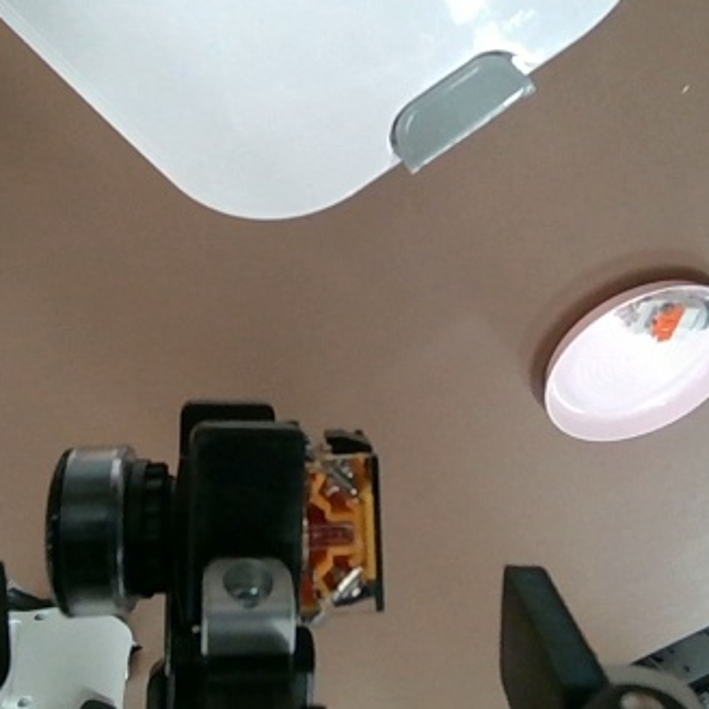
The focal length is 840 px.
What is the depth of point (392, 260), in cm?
61.2
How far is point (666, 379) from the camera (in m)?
0.75
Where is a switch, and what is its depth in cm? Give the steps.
Position in the image: (344, 524)
Endpoints: (342, 433), (342, 604)
Apparent size = 604 - 433 = 171 px
True size: about 4.0 cm
Distance from the camera = focal length * true size / apparent size = 840 * 4.0 / 171 = 19.6 cm
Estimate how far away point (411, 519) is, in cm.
82.8
